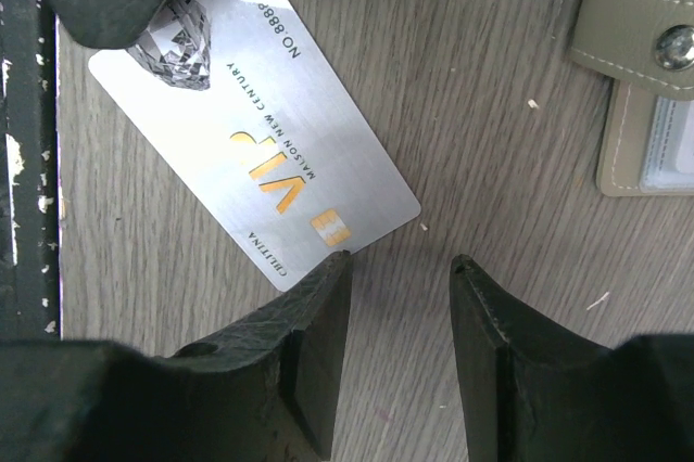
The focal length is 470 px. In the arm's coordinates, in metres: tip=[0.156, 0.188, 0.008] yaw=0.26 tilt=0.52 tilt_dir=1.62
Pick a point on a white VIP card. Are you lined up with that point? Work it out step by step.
White VIP card: at (225, 87)
Spot straight below the gripper: (396, 260)
Gap right in the picture ≈ -0.046 m
Gap up in the picture ≈ 0.056 m
Picture right, in the arm's axes = (cos(yaw), sin(yaw)) = (cos(0.26), sin(0.26)) = (0.966, 0.257)
Picture up, in the arm's axes = (-sin(yaw), cos(yaw)) = (-0.257, 0.966)
Move = gap right * picture right + gap up * picture up = -0.046 * (0.966, 0.257) + 0.056 * (-0.257, 0.966) = (-0.059, 0.042) m
Goal = tip + move = (0.156, 0.188) + (-0.059, 0.042) = (0.097, 0.230) m
Distance to move = sqrt((-0.059)^2 + 0.042^2) = 0.072 m
Lined up (within 0.02 m)? 0.072 >= 0.02, so no
